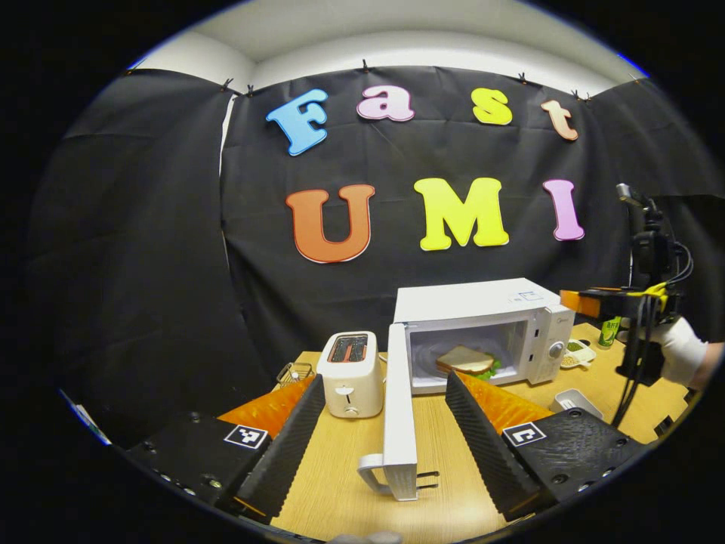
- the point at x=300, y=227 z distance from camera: 0.794m.
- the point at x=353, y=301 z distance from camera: 0.827m.
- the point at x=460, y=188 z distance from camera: 0.761m.
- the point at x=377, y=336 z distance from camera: 0.838m.
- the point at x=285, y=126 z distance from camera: 0.740m.
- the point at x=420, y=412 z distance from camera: 0.446m.
